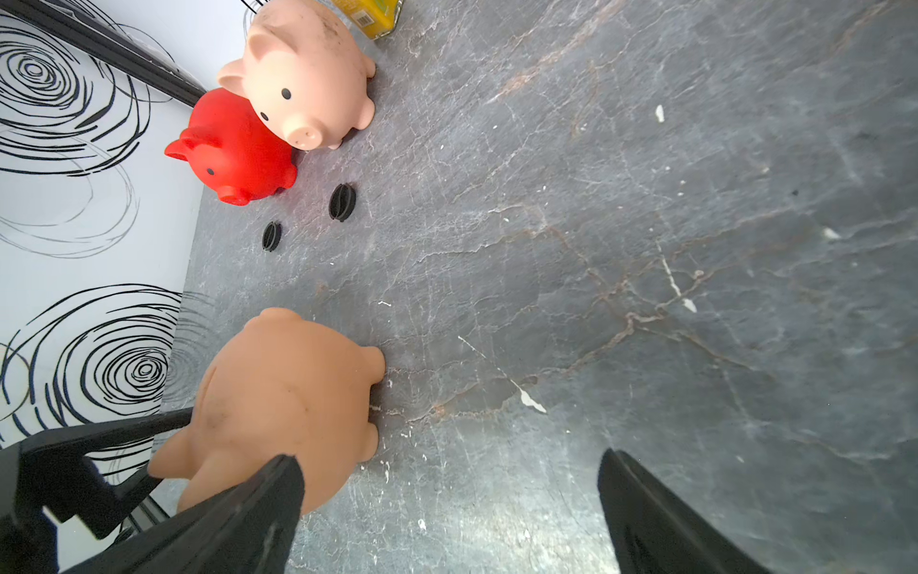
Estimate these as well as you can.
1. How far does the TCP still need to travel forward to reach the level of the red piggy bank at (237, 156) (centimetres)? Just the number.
29.8
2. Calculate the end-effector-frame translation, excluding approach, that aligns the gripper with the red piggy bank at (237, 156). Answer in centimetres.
22.8 to the left, 5.0 up
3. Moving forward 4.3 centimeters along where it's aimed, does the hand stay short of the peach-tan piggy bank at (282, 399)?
yes
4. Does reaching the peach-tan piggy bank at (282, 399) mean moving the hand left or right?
left
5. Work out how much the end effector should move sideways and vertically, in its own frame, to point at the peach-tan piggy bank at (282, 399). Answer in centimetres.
9.3 to the left, 4.4 down
